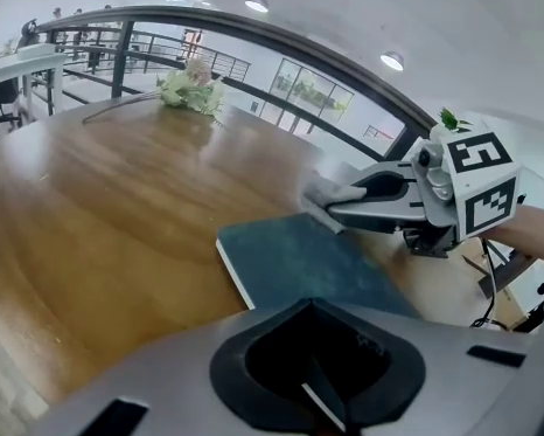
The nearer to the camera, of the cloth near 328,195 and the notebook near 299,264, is the notebook.
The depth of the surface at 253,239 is 139 millimetres.
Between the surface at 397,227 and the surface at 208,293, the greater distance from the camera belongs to the surface at 397,227.
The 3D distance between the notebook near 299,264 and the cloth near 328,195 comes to 82 millimetres.
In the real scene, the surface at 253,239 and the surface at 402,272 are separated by 207 millimetres, point to point.
